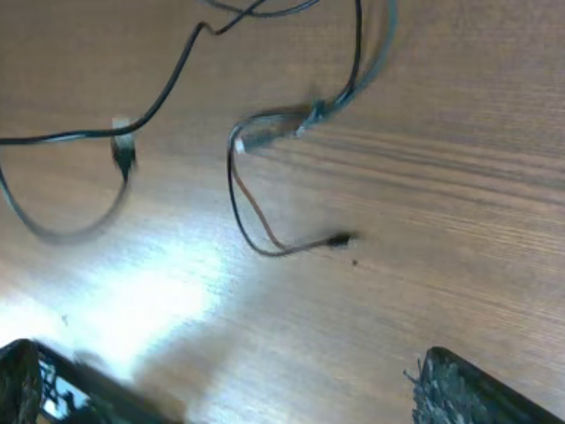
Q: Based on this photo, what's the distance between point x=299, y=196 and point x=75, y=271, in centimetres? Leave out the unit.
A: 35.3
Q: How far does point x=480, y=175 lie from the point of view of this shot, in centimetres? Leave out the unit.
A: 32.9
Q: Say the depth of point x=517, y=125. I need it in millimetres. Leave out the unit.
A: 312
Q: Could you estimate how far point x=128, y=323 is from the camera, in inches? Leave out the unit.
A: 22.0
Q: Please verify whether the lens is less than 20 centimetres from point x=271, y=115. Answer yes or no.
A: No.
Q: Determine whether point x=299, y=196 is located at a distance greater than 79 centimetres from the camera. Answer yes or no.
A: No.
